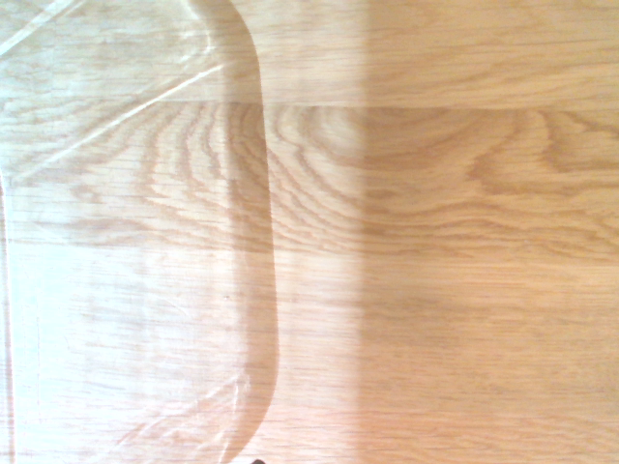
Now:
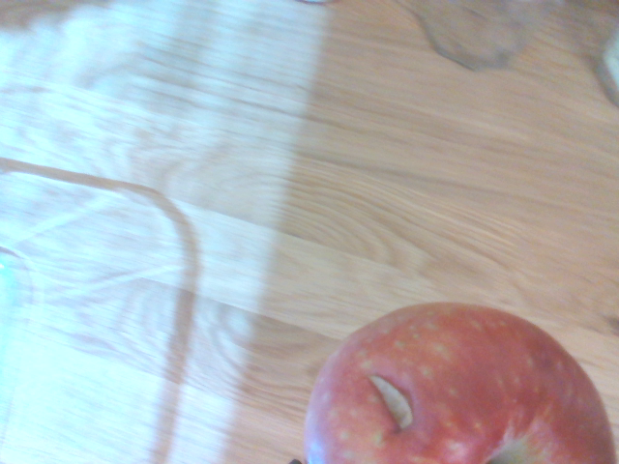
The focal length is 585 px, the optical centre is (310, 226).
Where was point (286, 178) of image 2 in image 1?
out of view
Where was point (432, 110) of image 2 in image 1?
out of view
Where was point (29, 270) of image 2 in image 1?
out of view
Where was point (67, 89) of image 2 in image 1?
out of view
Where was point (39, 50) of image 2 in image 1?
out of view
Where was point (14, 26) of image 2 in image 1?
out of view
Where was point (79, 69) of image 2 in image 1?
out of view
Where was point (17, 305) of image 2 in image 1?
out of view
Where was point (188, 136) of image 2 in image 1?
out of view
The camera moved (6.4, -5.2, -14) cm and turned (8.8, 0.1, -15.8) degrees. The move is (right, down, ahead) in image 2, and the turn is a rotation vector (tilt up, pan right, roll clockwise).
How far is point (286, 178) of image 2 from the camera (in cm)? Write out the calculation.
In image 1: out of view, so can't triangulate
Depth by eye ≈ 35.2 cm
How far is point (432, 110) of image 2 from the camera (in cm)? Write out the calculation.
In image 1: out of view, so can't triangulate
Depth by eye ≈ 35.1 cm
